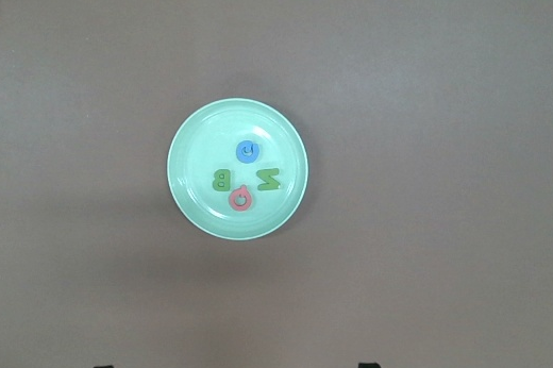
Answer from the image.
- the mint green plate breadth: 198 mm
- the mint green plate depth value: 597 mm
